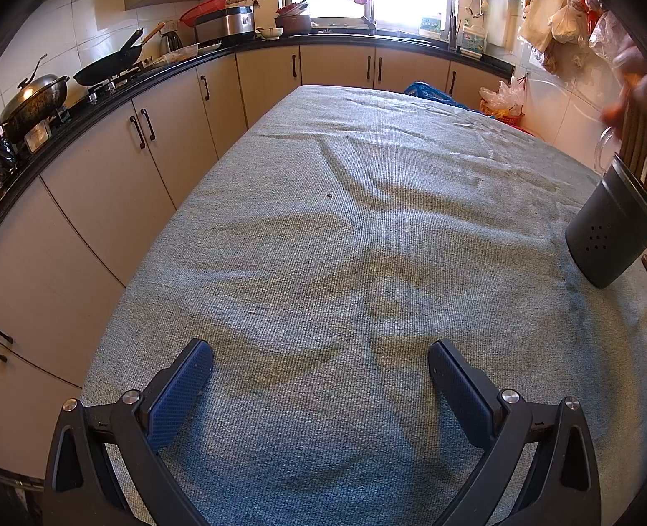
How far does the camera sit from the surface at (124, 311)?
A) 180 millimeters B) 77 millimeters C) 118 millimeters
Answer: C
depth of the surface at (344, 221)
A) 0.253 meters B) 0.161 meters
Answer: B
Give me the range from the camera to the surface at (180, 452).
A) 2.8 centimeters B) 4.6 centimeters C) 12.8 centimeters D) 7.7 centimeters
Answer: D
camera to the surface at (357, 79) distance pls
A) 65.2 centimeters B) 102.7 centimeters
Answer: B
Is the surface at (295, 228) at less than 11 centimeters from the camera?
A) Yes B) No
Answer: B
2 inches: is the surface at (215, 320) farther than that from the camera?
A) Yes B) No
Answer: A
